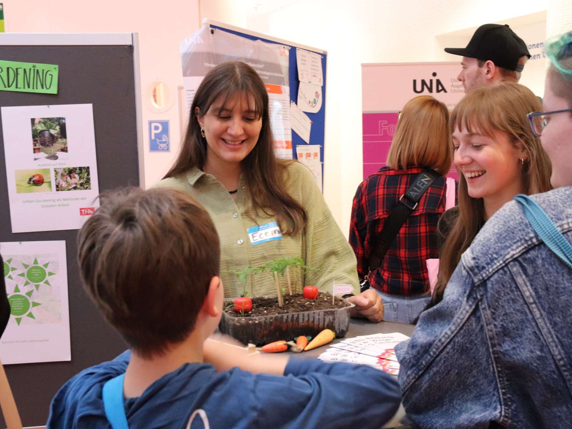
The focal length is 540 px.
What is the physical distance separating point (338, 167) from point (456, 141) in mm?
6390

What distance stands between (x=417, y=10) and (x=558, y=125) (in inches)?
237

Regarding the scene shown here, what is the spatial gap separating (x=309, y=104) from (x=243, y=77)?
1518 mm

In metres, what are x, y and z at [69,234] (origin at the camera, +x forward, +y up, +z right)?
(2.44, -0.09, -0.96)

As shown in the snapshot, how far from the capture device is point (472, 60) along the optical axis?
119 inches

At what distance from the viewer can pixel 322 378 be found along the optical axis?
934 millimetres

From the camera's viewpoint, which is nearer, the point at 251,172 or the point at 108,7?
the point at 251,172

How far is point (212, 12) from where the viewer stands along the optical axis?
5.19m

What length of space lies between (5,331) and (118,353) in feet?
1.60

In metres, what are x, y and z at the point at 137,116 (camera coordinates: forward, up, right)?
(2.43, 0.44, -0.66)

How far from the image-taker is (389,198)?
2.59 meters

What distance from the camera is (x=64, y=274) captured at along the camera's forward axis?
2.44 meters

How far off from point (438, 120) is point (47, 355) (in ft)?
6.93

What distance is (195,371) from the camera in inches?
34.7

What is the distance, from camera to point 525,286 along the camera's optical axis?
2.61 ft

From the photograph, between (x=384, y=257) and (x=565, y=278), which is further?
(x=384, y=257)

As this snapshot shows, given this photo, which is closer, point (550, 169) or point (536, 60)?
point (550, 169)

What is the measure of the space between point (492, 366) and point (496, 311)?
88 mm

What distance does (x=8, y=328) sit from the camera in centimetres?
241

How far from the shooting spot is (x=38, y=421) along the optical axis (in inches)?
96.4

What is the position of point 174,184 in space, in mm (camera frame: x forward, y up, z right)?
(2006, 110, -410)

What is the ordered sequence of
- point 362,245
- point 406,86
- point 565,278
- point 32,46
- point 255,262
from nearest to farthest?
point 565,278 → point 255,262 → point 32,46 → point 362,245 → point 406,86

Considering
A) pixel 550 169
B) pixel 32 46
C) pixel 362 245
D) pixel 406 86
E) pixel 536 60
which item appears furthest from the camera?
pixel 536 60
